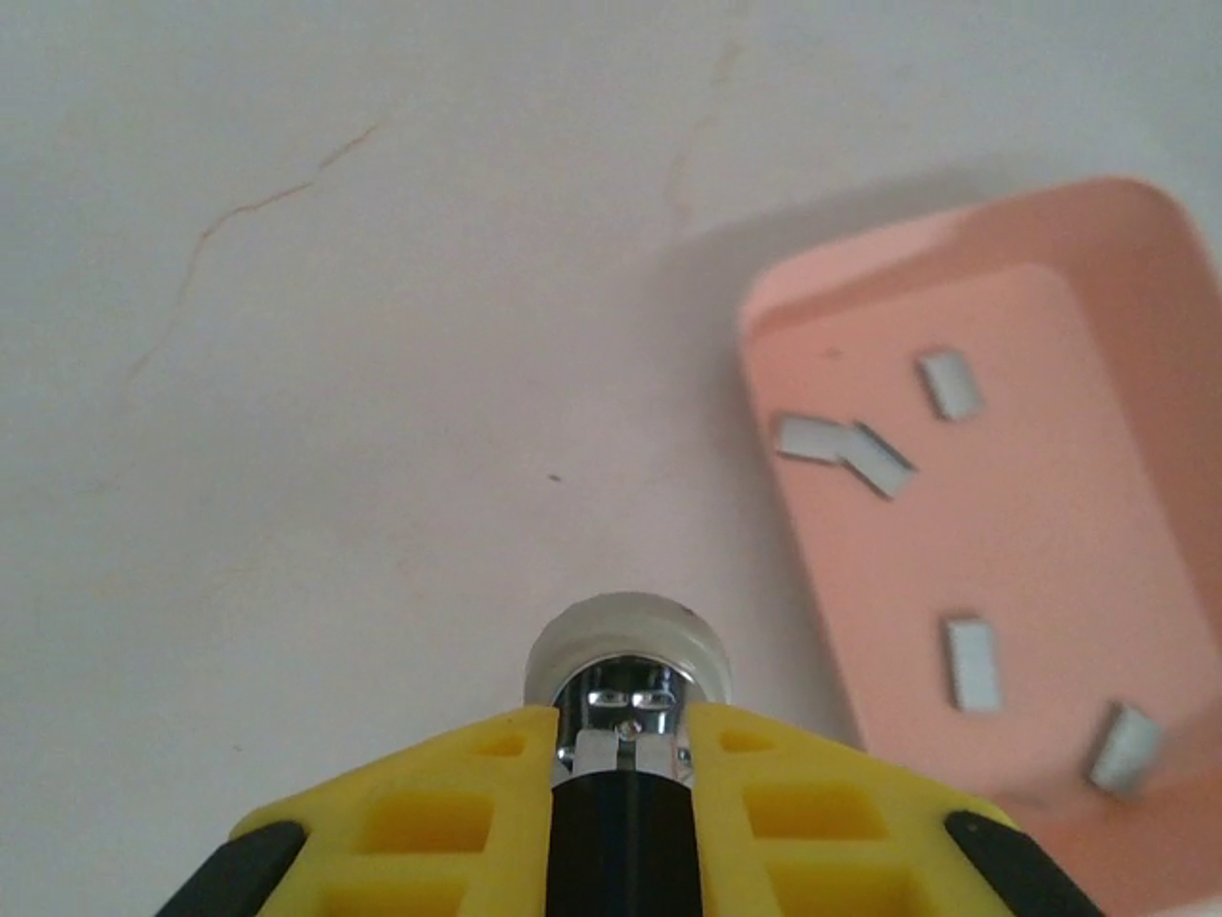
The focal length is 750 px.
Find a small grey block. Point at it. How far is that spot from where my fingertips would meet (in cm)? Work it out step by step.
Where the fingertips would meet: at (624, 737), depth ≈ 9.4 cm
Small grey block: at (951, 386), depth ≈ 23.2 cm
Ahead = object depth - fingertip depth = 23.2 - 9.4 = 13.8 cm
Right of the fingertips ≈ 10.4 cm
Down from the fingertips ≈ -5.7 cm
Distance = √(ahead² + right² + down²) = √(13.8² + 10.4² + (-5.7)²) = 18.2 cm
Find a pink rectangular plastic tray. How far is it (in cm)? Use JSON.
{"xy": [1058, 514], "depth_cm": 23.1}
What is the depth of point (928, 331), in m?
0.240
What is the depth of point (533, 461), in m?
0.236
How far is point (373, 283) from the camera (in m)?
0.245
